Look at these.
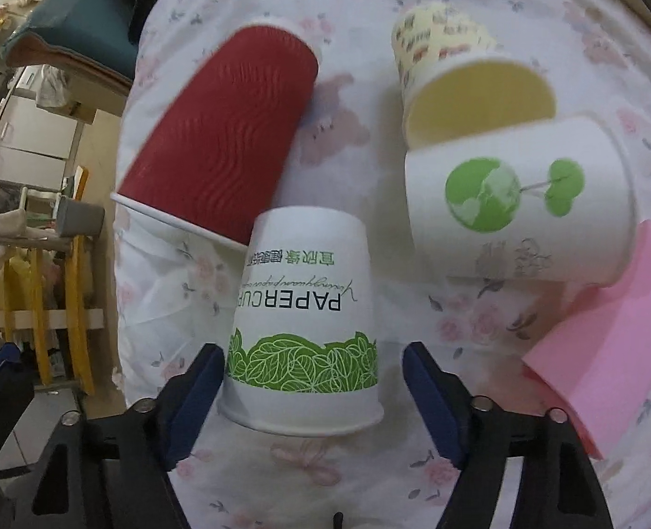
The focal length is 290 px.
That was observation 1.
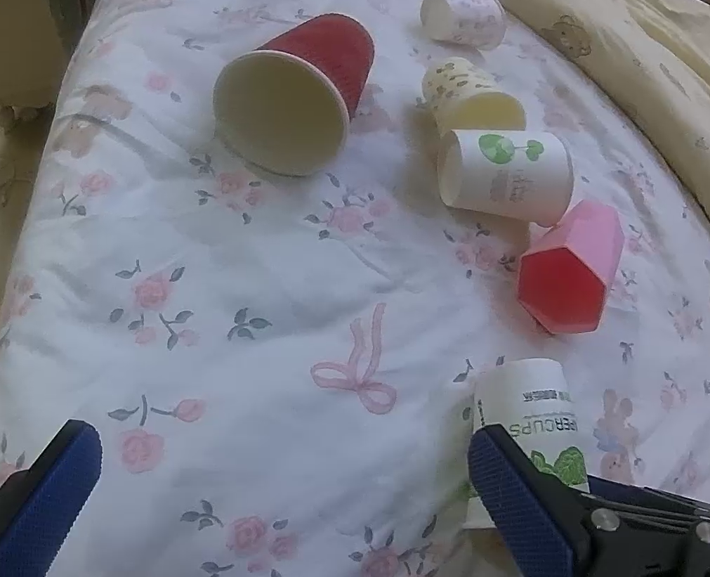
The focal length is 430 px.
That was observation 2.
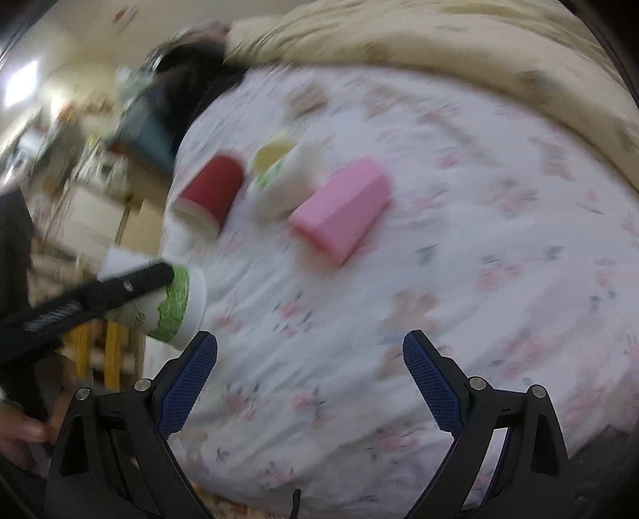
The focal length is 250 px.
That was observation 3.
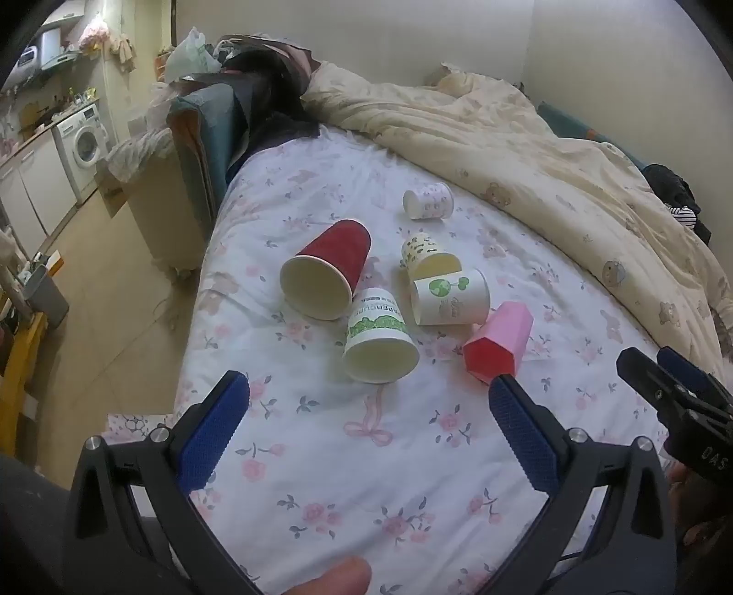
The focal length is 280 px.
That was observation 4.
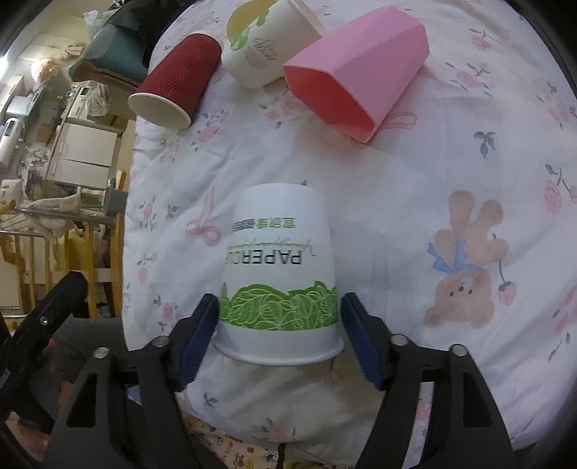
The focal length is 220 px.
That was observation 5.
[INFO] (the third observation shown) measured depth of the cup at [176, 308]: 0.154 m.
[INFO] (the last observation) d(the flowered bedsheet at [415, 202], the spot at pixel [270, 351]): 0.107 m.
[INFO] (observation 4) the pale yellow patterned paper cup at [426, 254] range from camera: 0.329 m.
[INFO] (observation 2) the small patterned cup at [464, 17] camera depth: 0.363 m.
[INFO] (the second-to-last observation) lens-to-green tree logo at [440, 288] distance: 0.305 m.
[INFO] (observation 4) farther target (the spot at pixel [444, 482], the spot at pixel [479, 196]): The spot at pixel [479, 196].
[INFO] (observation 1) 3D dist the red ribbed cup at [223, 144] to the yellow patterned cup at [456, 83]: 0.094 m.
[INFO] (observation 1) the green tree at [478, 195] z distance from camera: 0.077 m.
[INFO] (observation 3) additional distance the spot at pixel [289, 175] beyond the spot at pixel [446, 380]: 0.167 m.
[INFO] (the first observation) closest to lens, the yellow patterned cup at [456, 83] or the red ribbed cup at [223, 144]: The yellow patterned cup.
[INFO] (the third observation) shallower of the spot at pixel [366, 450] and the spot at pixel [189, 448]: The spot at pixel [366, 450].
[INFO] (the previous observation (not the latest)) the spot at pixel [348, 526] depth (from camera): 0.176 m.
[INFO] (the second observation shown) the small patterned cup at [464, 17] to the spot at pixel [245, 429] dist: 0.412 m.
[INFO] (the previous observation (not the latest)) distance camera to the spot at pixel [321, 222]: 0.441 m.
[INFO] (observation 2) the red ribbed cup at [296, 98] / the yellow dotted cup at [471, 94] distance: 0.124 m.
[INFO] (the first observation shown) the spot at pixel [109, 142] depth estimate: 1.171 m.
